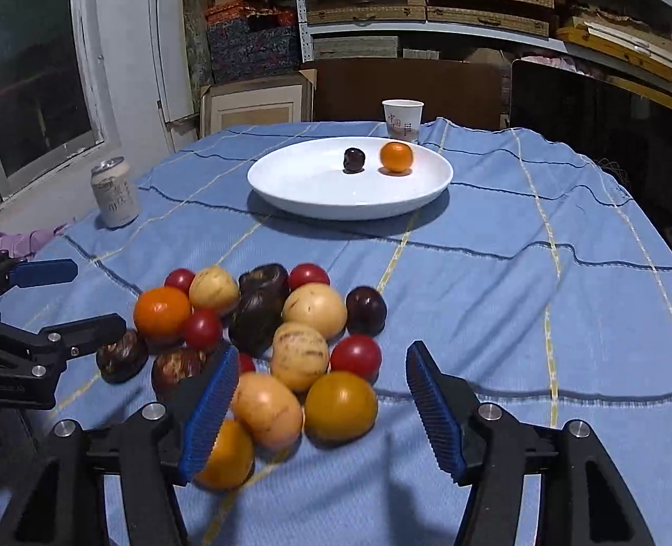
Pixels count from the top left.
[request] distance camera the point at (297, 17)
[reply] approx. 46.9 inches
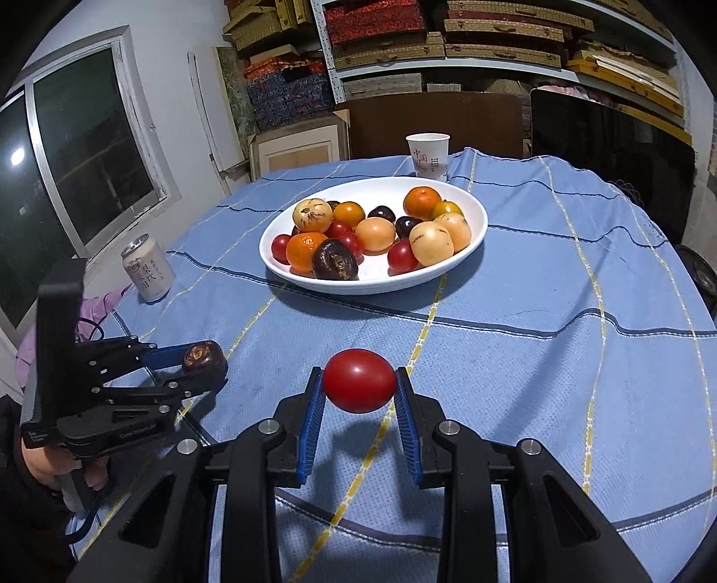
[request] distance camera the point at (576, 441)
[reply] approx. 4.6 inches
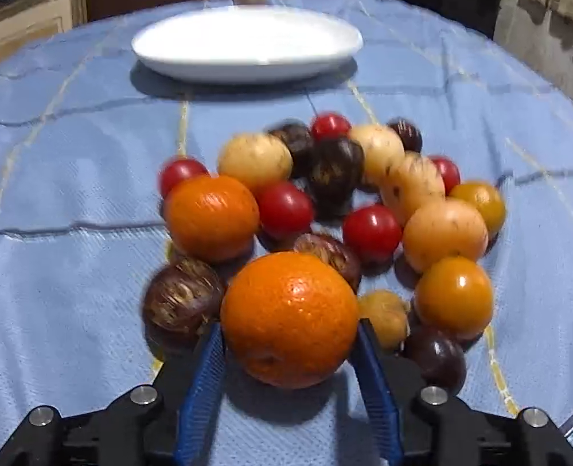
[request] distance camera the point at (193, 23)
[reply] approx. 15.7 inches
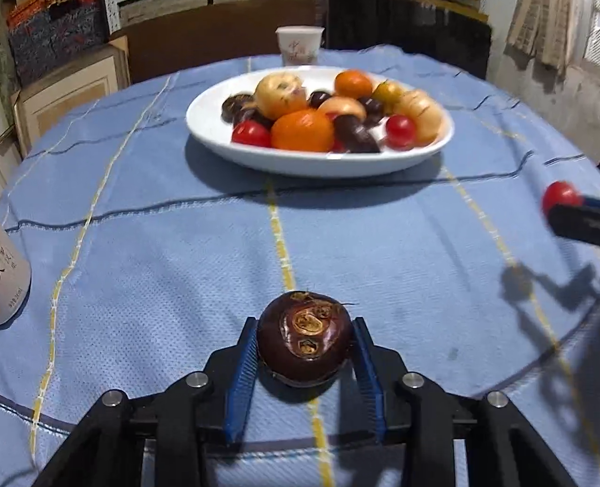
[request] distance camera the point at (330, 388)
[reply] approx. 4.7 inches
